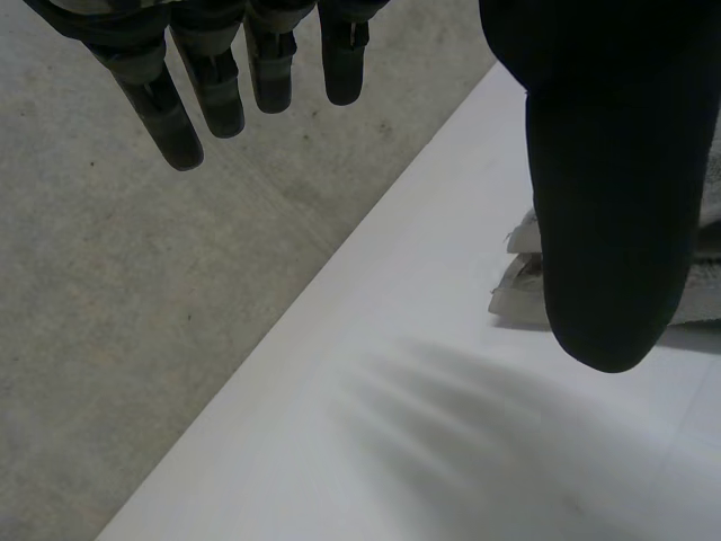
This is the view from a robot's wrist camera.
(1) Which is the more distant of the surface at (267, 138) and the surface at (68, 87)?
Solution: surface at (267, 138)
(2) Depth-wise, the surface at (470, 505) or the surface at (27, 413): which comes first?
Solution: surface at (470, 505)
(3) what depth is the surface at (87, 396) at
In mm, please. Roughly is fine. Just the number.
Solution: 556
